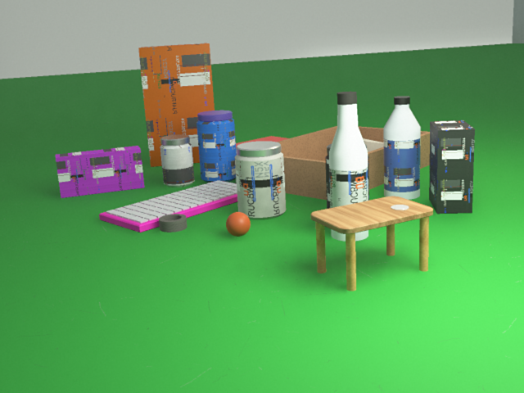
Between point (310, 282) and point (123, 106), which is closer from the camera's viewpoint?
point (310, 282)

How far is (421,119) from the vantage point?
7.096 feet

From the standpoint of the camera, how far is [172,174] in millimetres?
1422

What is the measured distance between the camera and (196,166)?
163.5 cm

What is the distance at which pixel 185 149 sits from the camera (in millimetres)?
1416

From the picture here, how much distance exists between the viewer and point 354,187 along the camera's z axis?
1006 mm

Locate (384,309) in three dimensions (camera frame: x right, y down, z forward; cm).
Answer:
(14.8, 13.6, 78.6)

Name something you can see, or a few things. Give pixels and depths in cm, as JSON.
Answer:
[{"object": "jar", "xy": [216, 146], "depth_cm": 142.6}, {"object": "keyboard", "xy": [173, 205], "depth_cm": 123.3}]

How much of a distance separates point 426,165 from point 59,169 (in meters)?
0.819

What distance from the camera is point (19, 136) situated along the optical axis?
7.508 feet

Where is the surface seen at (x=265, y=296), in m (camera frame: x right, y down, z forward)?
(0.005, 0.130, 0.840)

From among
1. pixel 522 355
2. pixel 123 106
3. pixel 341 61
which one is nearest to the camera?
pixel 522 355

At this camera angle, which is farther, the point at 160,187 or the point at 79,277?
the point at 160,187

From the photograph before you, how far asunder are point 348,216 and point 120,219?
1.578ft

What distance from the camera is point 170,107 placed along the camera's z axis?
1.630 m

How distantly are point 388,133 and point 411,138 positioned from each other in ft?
0.144

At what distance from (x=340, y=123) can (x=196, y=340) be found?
1.408 feet

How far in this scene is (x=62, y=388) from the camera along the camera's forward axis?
0.651m
